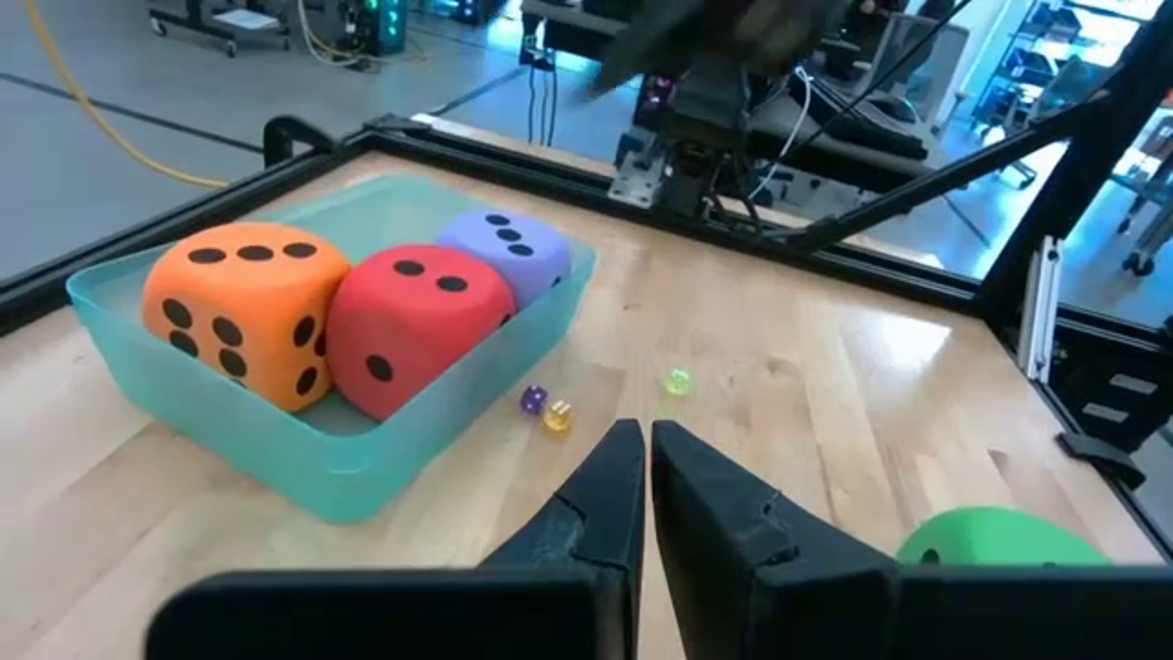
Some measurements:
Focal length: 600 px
After spinning the image half a turn, is the teal tray near x=336, y=459 on the left-hand side?
a) no
b) yes
a)
To push the teal tray near x=336, y=459 off the nearer of the photo's left and right edges, which side of it do I poke, right or left?
a) left
b) right
b)
